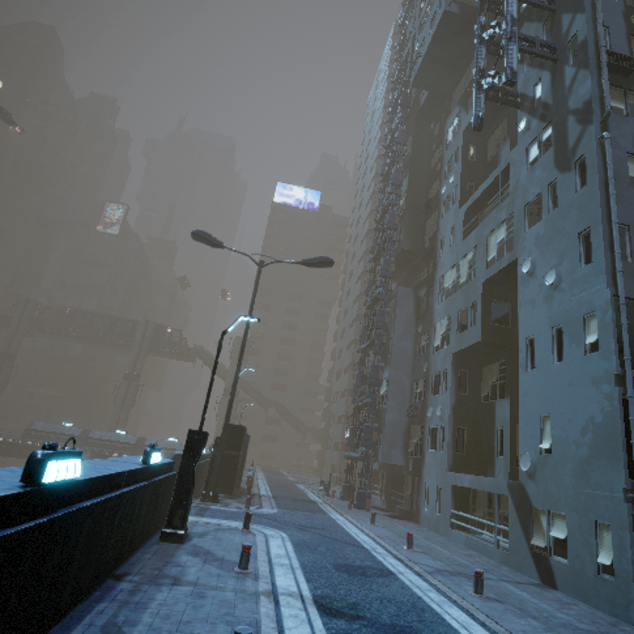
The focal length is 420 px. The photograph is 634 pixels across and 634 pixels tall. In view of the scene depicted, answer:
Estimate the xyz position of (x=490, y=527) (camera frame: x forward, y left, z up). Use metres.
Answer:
(17.59, -7.46, -8.96)

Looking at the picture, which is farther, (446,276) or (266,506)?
(446,276)

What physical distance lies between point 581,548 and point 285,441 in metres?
65.5

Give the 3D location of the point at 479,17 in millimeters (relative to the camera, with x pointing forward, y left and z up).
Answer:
(20912, -8345, 15348)

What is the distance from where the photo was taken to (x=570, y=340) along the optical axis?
1343cm

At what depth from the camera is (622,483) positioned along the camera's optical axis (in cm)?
1056

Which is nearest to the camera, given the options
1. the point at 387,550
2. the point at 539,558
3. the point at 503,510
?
the point at 539,558

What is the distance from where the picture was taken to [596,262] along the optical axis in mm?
12885

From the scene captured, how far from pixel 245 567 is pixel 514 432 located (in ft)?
44.3

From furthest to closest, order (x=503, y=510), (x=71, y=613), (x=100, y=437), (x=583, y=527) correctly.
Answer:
(x=100, y=437) > (x=503, y=510) > (x=583, y=527) > (x=71, y=613)

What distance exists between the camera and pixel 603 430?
1147cm

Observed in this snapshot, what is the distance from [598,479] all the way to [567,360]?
3.73 m

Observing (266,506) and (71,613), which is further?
(266,506)

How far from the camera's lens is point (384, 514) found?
2494 centimetres

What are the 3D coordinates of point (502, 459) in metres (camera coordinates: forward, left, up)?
(18.47, -8.38, -6.39)

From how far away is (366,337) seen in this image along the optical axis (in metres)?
32.2

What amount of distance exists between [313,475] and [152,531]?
50043mm

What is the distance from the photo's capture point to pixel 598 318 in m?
12.4

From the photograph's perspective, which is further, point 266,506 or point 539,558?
point 266,506

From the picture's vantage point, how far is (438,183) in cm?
3022

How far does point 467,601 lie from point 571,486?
4.98m

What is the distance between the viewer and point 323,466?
54.9 meters

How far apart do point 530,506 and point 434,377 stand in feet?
35.5
